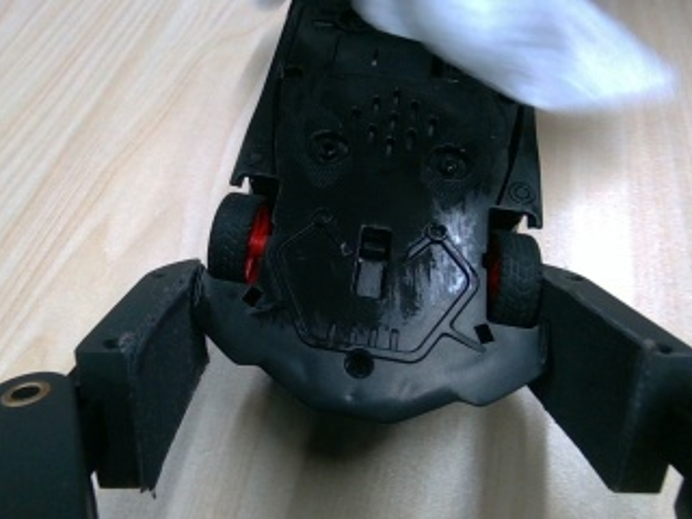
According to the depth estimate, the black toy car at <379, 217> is 8.5 centimeters from the camera.
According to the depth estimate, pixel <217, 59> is 17.9 centimeters from the camera.
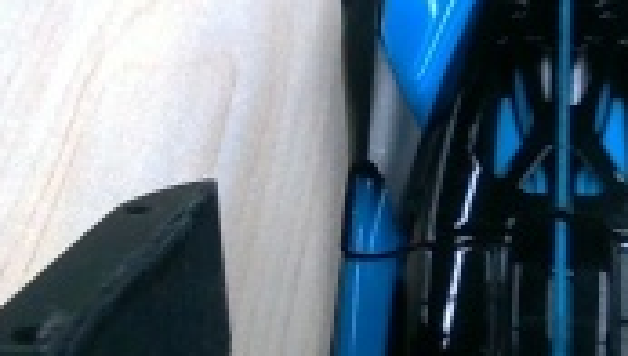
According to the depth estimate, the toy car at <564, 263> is 9.9 centimeters from the camera.
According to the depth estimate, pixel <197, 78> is 15.4 centimeters from the camera.
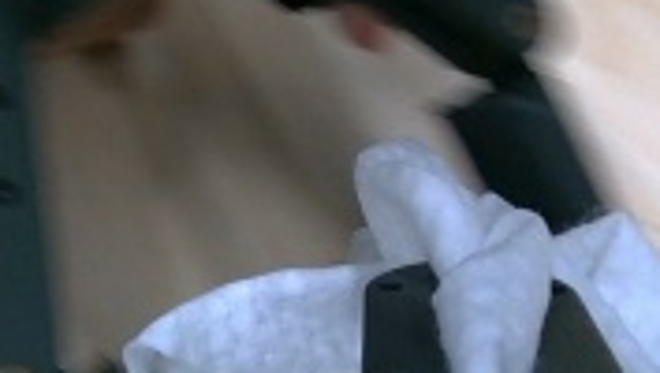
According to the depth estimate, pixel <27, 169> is 9.1 centimeters from the camera.
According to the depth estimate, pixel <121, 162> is 16.9 centimeters from the camera.
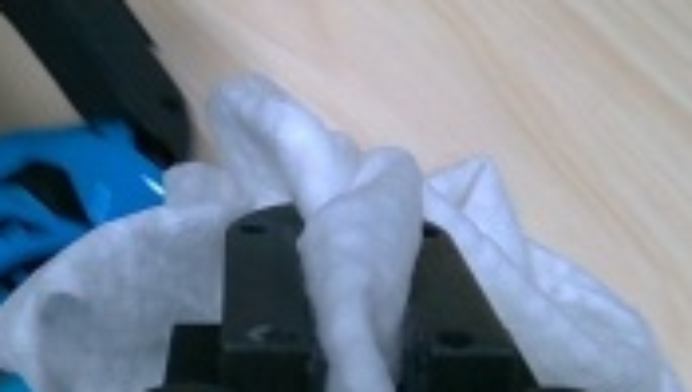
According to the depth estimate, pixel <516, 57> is 18.8 centimeters from the camera.
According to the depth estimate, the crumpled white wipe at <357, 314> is 8.0 centimeters from the camera.
